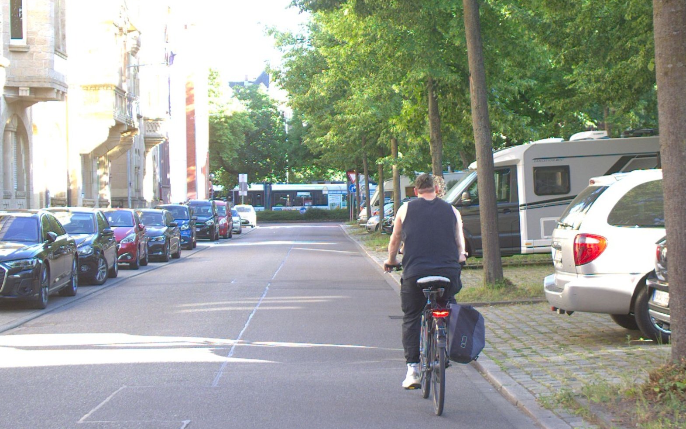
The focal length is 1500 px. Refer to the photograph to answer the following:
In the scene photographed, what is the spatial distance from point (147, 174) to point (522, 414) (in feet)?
175

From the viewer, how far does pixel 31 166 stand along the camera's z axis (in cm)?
3980

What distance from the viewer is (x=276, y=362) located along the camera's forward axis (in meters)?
13.9

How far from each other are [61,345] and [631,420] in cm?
828

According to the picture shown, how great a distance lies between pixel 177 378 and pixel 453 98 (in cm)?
2550

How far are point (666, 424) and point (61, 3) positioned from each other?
3023 cm

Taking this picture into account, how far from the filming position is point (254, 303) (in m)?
22.0

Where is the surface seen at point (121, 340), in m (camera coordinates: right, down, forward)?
(-2.43, 1.37, 16.36)

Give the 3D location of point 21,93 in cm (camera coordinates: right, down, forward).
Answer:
(-798, -299, 3704)

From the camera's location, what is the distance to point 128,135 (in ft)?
169

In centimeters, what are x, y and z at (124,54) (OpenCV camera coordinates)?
(-708, -514, 4843)

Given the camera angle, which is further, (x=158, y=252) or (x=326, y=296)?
(x=158, y=252)

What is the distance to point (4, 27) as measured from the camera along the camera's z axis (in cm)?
3084

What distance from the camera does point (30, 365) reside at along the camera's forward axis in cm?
1411

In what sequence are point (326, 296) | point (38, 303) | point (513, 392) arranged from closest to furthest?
1. point (513, 392)
2. point (38, 303)
3. point (326, 296)

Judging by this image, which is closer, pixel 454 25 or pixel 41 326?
pixel 41 326

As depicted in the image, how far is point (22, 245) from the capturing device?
22269 millimetres

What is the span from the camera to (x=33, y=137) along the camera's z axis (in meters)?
39.9

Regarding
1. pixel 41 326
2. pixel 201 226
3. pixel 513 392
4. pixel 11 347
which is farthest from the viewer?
pixel 201 226

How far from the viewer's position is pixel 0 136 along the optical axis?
3612 cm

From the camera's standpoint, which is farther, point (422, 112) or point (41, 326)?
point (422, 112)

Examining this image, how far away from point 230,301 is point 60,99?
2319cm

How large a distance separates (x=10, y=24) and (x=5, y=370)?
78.2ft
